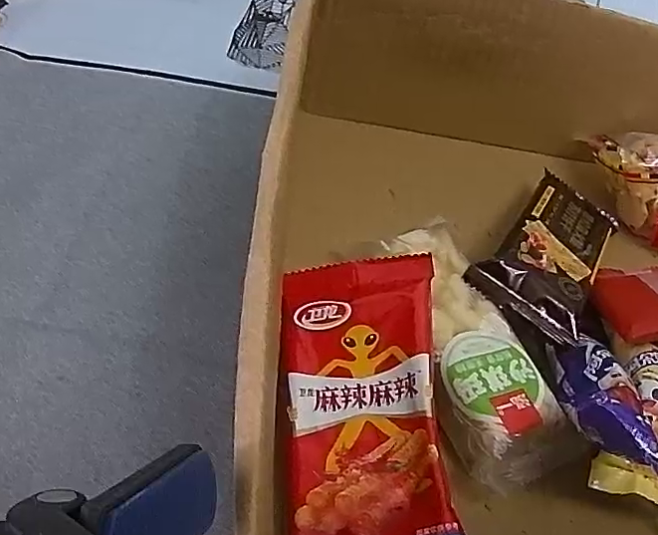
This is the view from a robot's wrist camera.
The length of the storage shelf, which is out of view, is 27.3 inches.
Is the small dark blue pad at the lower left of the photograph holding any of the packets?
No, the dark blue pad is not holding any of the packets.

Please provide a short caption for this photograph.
Assorted packaged snacks in a cardboard box

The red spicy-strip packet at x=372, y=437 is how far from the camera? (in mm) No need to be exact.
257 mm

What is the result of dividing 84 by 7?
Dividing 84 by 7 gives 12.

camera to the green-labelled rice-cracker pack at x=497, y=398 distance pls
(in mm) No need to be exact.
269 mm

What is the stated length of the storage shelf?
27.3 inches

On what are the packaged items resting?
They are resting on the bottom of an open brown cardboard box.

